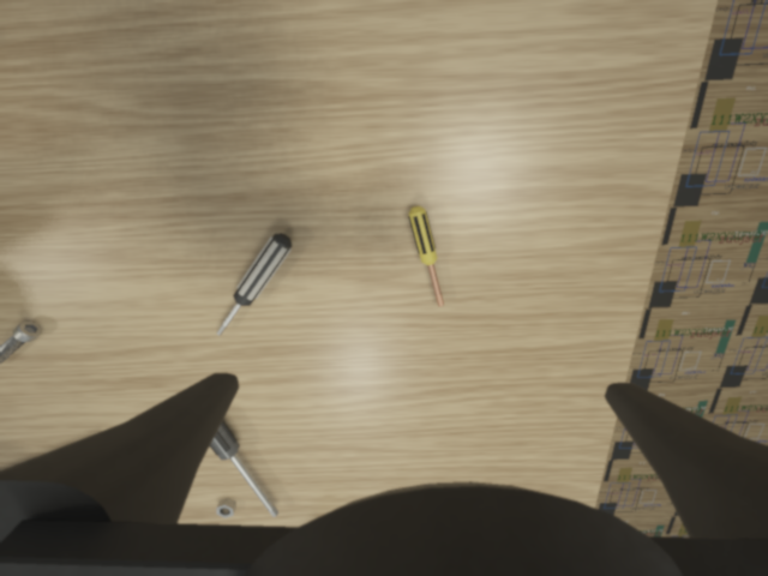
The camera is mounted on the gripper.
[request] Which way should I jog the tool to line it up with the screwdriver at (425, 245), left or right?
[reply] For the screwdriver at (425, 245), it's right.
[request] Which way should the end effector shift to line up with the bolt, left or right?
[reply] Left, no doubt.
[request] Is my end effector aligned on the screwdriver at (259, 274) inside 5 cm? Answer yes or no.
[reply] No
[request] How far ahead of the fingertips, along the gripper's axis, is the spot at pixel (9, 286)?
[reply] Estimated 17.6 cm.
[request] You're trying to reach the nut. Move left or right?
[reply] Confirmed: left.
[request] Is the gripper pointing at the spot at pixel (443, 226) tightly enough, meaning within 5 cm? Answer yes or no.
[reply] Yes
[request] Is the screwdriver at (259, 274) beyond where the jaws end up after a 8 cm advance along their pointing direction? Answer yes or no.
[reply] Yes
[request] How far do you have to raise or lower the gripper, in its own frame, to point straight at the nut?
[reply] Roughly 28.4 cm down.
